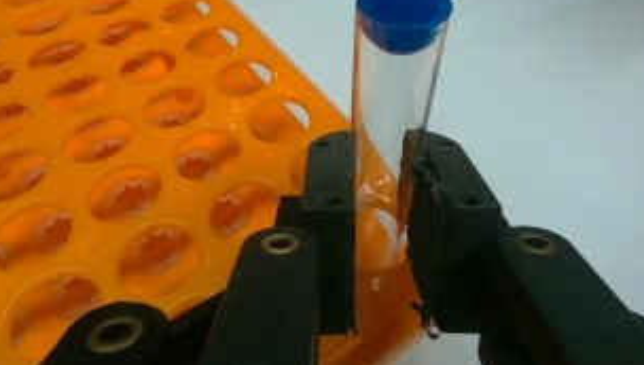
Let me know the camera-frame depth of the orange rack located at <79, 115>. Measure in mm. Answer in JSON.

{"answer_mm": 134}

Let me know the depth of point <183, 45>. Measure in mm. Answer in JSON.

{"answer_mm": 153}

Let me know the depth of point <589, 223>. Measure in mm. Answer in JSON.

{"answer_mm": 166}

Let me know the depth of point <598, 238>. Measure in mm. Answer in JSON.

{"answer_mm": 162}

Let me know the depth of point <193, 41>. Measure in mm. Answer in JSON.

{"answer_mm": 157}

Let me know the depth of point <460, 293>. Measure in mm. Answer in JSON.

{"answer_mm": 77}

